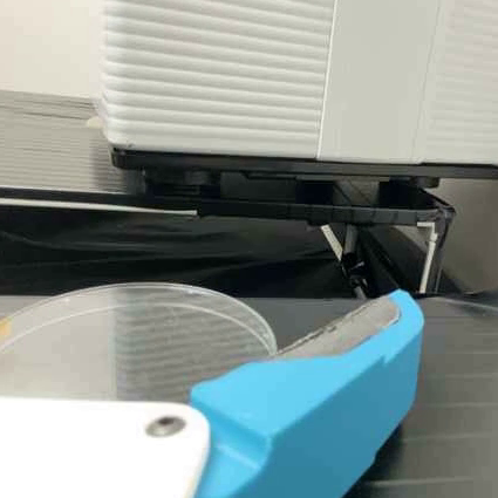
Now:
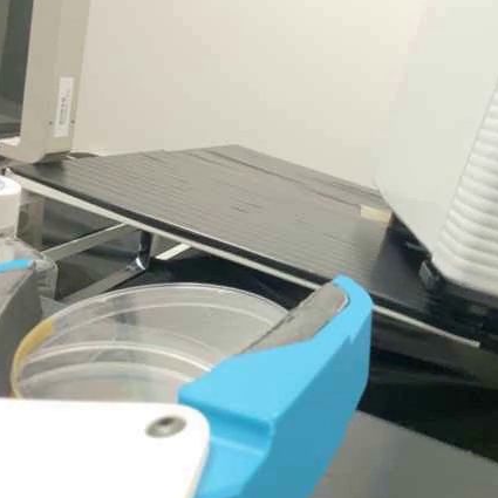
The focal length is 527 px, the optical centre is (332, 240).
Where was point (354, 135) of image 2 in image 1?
[86, 47]
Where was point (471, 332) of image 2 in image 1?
[185, 202]
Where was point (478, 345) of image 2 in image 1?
[196, 212]
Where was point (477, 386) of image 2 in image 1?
[263, 265]
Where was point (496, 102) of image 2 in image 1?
out of view
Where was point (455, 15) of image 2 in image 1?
out of view
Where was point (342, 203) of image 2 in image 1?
[67, 118]
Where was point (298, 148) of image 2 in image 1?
[24, 75]
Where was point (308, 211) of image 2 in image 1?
[15, 132]
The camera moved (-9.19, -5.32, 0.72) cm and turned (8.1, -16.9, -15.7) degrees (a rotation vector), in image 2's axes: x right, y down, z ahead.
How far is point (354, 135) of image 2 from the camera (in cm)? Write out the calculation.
In image 1: (86, 47)
Lens distortion: small
Without the rotation = (86, 47) rotated by (-8.1, 16.9, 15.7) degrees = (305, 106)
Parallax in x = 305 − 354 = -49 px
Pixels from centre = 305 − 332 = -27 px
Depth = (focal length × move right − pixels from centre × move ahead) ÷ parallax = (527 × (-9.19) − (-27) × 0.72) ÷ (-49) = (-4843.13 − (-19.44)) ÷ (-49) = -4823.69 ÷ (-49) = 98.4 cm
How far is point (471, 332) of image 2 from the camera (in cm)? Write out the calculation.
In image 1: (185, 202)
Lens distortion: small
Without the rotation = (185, 202) rotated by (-8.1, 16.9, 15.7) degrees = (348, 260)
Parallax in x = 348 − 471 = -123 px
Pixels from centre = 348 − 332 = 16 px
Depth = (focal length × move right − pixels from centre × move ahead) ÷ parallax = (527 × (-9.19) − 16 × 0.72) ÷ (-123) = (-4843.13 − 11.52) ÷ (-123) = -4854.65 ÷ (-123) = 39.5 cm
